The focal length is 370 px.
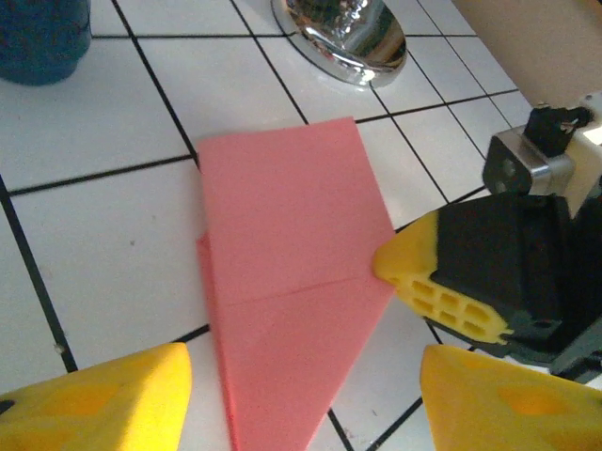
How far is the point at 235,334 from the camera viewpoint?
0.609 ft

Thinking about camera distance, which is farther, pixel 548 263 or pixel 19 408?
pixel 548 263

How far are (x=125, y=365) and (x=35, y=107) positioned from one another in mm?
190

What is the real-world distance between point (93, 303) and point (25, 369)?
0.117ft

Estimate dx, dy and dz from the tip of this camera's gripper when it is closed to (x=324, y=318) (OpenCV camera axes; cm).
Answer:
(1.1, 1.1, 9.2)

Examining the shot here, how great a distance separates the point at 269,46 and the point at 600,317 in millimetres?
295

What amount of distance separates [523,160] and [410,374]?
14.3cm

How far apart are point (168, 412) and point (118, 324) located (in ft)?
0.362

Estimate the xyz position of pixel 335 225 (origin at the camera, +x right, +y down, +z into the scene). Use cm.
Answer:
(2.0, -0.1, 20.6)

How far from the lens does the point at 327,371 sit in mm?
179

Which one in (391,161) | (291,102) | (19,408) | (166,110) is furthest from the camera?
(391,161)

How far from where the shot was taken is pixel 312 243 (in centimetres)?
20.3

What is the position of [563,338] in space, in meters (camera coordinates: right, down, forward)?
(0.103, 0.043, 0.143)

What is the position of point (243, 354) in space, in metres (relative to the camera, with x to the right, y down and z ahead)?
(-0.028, 0.062, 0.182)

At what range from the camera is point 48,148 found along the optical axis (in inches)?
7.70

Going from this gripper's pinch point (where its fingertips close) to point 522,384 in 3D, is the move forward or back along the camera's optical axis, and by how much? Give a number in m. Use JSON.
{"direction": "back", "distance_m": 0.023}

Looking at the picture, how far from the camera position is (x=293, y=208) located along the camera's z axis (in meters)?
0.213

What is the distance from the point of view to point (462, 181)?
356 millimetres

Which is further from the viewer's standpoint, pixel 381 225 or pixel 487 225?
pixel 381 225

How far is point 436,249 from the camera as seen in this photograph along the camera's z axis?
6.20 inches

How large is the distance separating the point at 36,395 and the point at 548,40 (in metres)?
0.689

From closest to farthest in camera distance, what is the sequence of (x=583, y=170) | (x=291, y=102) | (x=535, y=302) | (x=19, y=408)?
(x=19, y=408)
(x=535, y=302)
(x=583, y=170)
(x=291, y=102)

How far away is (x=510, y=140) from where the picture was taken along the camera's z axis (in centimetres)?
20.5

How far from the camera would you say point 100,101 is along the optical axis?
0.221 meters

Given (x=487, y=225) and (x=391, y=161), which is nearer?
(x=487, y=225)

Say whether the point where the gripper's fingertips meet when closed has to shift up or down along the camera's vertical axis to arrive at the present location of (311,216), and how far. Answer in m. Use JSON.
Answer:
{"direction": "up", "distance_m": 0.040}

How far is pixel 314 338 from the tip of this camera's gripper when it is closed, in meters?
0.092
